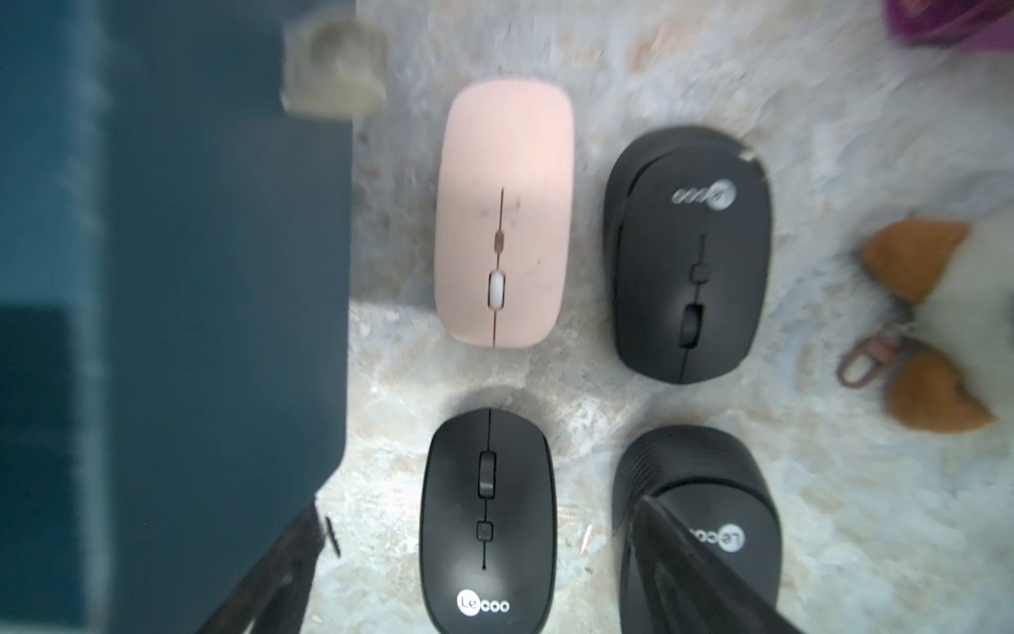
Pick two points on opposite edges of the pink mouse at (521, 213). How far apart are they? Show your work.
Real size ≈ 5.6 cm
Edges: (435, 208), (571, 217)
Size in the image = √((571 − 435)² + (217 − 208)²) = 136 px
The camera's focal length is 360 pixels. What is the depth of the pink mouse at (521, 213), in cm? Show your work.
Distance = focal length × real size ÷ size in the image = 360 × 5.6 ÷ 136 = 14.8 cm
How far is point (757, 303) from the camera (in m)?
0.136
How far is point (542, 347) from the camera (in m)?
0.168
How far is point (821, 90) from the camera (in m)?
0.154
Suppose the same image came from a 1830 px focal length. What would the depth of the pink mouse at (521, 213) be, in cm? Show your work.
Distance = focal length × real size ÷ size in the image = 1830 × 5.6 ÷ 136 = 75.4 cm
